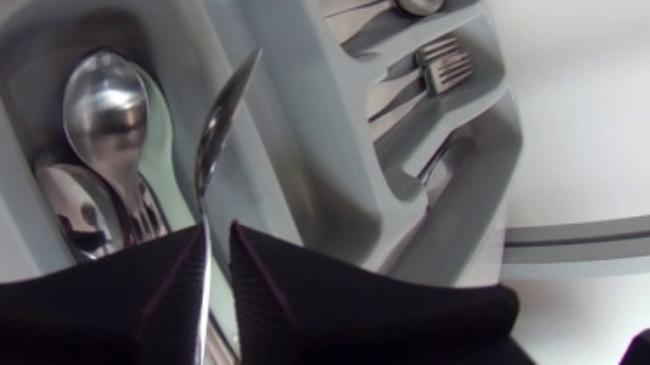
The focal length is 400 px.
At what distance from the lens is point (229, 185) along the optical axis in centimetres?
12.4

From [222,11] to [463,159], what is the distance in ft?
0.825

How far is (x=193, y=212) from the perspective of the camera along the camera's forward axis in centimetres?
13.2

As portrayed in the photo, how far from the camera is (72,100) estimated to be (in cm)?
9.9

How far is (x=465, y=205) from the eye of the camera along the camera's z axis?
0.272 m

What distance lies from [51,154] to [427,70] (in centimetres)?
26.4

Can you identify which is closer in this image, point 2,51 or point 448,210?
point 2,51

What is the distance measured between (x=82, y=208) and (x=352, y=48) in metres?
0.167

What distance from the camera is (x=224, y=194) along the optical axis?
0.413 feet

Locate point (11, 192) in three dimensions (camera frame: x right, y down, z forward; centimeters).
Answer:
(-7.3, 0.5, 7.3)

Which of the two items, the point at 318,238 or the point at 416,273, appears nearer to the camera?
the point at 318,238

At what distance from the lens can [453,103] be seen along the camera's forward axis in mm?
284

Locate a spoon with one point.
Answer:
(226, 123)

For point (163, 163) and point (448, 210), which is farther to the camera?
point (448, 210)

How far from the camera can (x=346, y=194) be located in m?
0.165

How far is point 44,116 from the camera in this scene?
0.102 meters

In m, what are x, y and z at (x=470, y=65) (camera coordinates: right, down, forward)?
(0.132, -0.096, 0.323)

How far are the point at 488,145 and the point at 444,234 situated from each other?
130 millimetres
